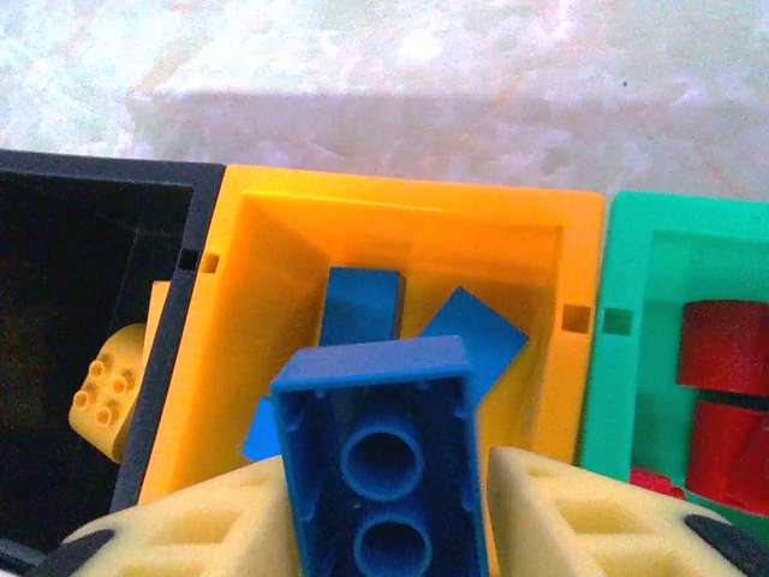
### Would sliding the blue brick at x=374, y=398 rightward in the image start closing the horizontal gap to the yellow brick at x=102, y=403?
a. no
b. yes
a.

### If this image were projected onto a thin screen and watched from in front of the screen, would the blue brick at x=374, y=398 appear to the left or right of the yellow brick at x=102, y=403?
a. left
b. right
b.

### Towing the yellow brick at x=102, y=403 and the blue brick at x=374, y=398 away from the lens together, is the yellow brick at x=102, y=403 the trailing one?
a. no
b. yes
a.

### Looking at a transparency of this image from its reverse side, is the black bin at x=171, y=315 to the left or right?
a. left
b. right
b.

### If I push the green bin at x=625, y=277 from its left side, will it move away from the centre or toward the centre of the photo?
a. toward the centre
b. away from the centre
b.

